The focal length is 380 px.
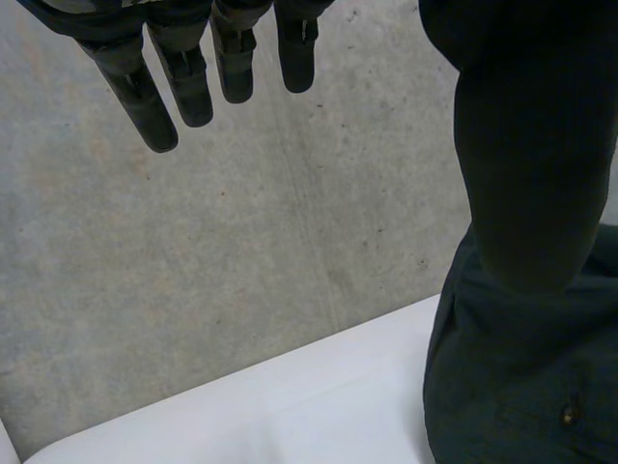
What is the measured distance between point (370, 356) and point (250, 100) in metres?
0.484

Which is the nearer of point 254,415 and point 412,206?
point 254,415

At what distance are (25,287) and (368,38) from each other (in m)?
0.723

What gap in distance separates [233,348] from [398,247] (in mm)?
373

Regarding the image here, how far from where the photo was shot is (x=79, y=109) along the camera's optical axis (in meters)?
0.583

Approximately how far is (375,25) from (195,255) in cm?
53.6

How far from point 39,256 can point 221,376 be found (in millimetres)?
359

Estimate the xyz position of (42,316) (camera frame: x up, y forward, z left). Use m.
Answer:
(-0.129, 0.597, 0.425)

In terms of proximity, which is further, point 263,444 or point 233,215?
point 233,215

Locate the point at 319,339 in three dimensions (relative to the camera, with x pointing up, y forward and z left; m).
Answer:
(-0.203, 0.735, -0.018)

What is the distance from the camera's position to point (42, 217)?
0.583 meters

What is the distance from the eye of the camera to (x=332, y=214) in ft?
2.359

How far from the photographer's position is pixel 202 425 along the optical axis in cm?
56.7

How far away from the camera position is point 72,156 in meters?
0.587

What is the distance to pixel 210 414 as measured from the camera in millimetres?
591

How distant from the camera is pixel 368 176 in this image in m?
0.732

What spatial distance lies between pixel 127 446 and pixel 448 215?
70.3 centimetres

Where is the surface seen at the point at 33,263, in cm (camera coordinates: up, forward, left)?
(-4.4, 58.6, 43.2)

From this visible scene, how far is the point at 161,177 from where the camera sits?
62.8 centimetres

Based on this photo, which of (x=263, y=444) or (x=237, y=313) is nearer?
(x=263, y=444)

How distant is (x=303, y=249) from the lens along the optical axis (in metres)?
0.710
